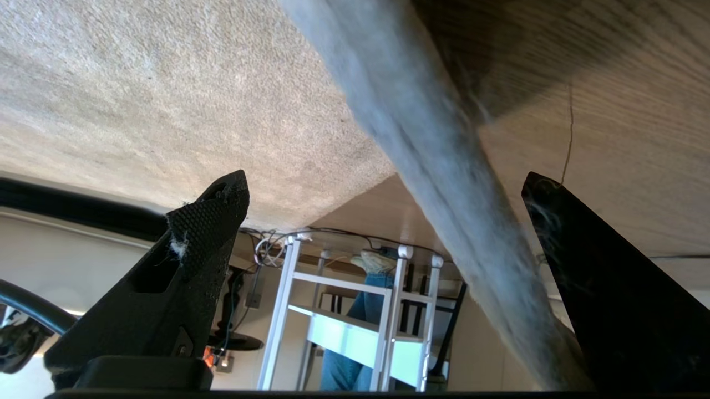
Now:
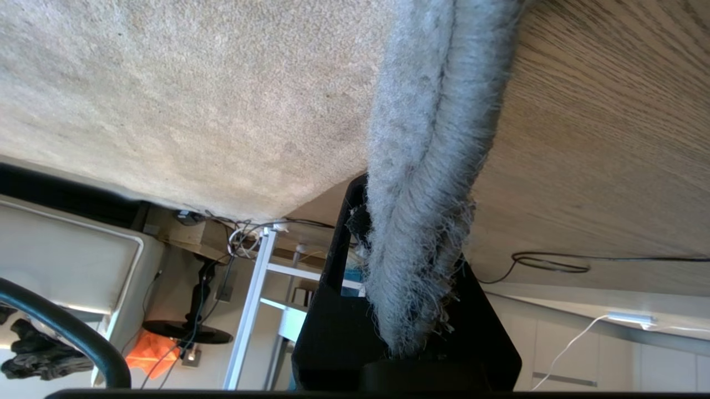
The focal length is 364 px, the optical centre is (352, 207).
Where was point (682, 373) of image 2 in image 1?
out of view
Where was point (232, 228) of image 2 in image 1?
[258, 238]
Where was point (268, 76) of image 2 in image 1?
[285, 106]
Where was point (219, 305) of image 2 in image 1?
[250, 312]
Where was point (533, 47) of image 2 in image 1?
[535, 71]
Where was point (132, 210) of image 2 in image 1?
[163, 224]
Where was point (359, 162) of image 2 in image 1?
[376, 176]
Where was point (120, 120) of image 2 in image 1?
[151, 147]
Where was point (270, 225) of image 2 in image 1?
[295, 234]
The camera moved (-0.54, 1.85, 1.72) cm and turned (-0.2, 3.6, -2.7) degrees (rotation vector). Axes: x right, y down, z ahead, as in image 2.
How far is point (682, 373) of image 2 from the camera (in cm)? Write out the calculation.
In image 1: out of view, so can't triangulate
Depth by eye ≈ 229.4 cm
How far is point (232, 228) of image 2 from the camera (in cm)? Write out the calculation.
In image 1: (258, 238)
Lens distortion: small
Corrected for the turn = (258, 238) rotated by (0.2, -3.6, 2.7) degrees = (232, 232)
Disparity in y = 232 - 228 = 4 px, too small to triangulate
Depth by eye ≈ 168.9 cm
